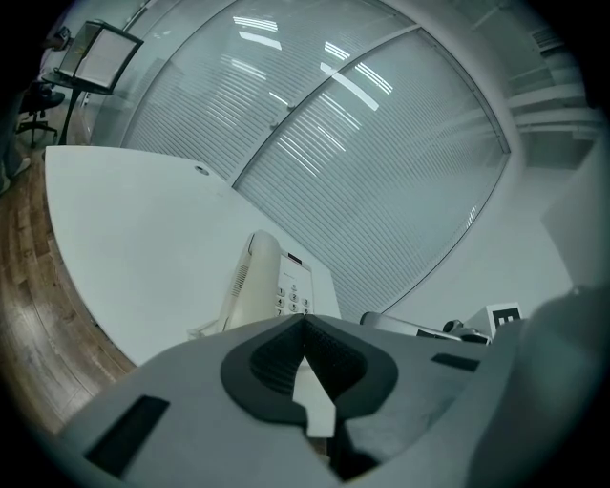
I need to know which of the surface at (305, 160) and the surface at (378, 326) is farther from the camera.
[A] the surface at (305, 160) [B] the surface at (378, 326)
[A] the surface at (305, 160)
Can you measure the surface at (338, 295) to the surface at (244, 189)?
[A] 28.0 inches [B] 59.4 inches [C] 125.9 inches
[A] 28.0 inches
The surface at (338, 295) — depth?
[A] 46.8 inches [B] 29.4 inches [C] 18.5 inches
[B] 29.4 inches
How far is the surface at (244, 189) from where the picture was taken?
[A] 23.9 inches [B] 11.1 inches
[A] 23.9 inches
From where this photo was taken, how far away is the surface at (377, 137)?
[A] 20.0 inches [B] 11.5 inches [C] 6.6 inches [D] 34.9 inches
[A] 20.0 inches
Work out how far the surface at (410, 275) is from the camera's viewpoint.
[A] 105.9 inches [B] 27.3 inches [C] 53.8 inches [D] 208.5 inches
[B] 27.3 inches
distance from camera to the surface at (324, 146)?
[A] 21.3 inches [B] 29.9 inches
[A] 21.3 inches
